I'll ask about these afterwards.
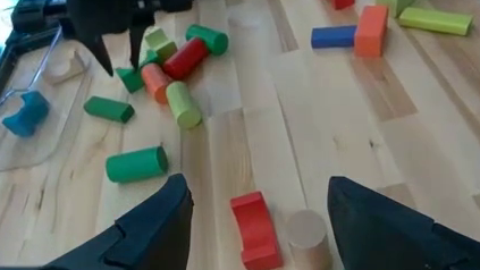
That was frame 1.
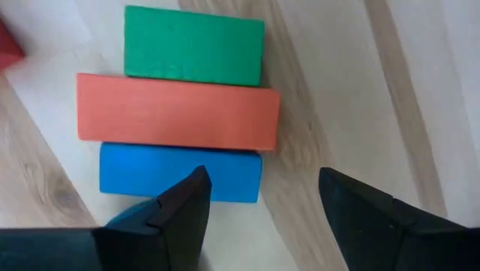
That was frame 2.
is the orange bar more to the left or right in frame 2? left
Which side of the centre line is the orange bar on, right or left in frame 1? right
